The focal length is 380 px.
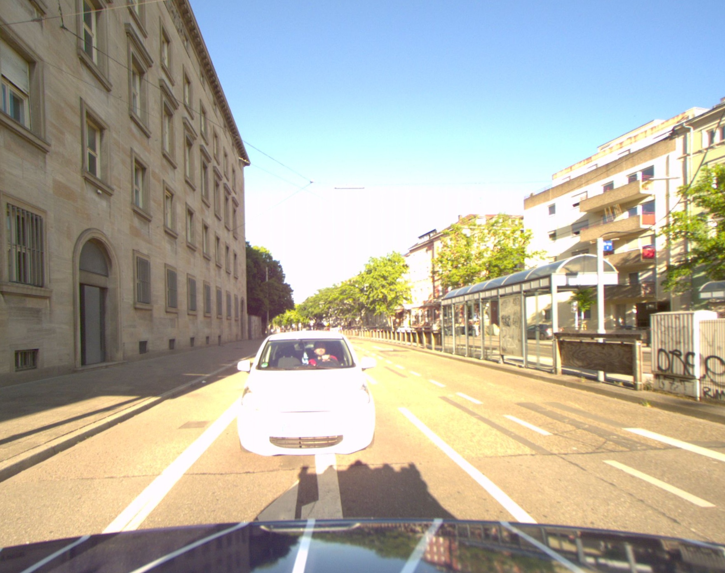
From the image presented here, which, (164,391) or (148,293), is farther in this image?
(148,293)

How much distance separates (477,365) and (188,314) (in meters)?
16.0

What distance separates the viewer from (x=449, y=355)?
1748 centimetres

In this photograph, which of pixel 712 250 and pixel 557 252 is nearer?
pixel 712 250

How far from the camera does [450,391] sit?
9123 millimetres

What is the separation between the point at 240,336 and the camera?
118ft

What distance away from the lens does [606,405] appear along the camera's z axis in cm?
755

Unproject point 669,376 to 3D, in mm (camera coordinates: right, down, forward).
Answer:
(5246, 1614, 7203)

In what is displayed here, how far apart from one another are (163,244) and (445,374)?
14.6 m

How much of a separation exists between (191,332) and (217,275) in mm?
7788

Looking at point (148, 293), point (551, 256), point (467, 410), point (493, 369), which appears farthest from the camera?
point (551, 256)

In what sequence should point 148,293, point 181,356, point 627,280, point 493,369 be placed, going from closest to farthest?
point 493,369, point 148,293, point 181,356, point 627,280

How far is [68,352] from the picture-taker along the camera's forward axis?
33.0 feet

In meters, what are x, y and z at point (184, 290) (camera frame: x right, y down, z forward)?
(-10.32, 0.23, 20.44)

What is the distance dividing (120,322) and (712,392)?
1595 centimetres

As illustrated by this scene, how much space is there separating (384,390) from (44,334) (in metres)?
9.39

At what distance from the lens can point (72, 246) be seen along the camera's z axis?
10.7 m

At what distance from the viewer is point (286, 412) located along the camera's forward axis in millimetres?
3885

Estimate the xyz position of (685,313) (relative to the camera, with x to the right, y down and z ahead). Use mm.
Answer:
(23873, 2337, 31911)

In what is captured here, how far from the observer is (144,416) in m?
6.77

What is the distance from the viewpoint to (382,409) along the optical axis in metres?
7.25

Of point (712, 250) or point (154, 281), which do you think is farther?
point (712, 250)

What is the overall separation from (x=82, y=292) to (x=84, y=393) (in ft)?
16.2
